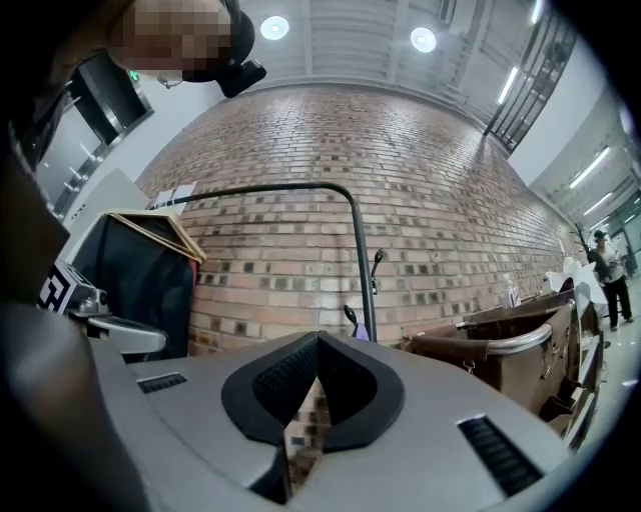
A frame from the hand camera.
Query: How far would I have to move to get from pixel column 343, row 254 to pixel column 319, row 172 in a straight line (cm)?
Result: 54.0 centimeters
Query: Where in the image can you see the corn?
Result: The camera can't see the corn from here.
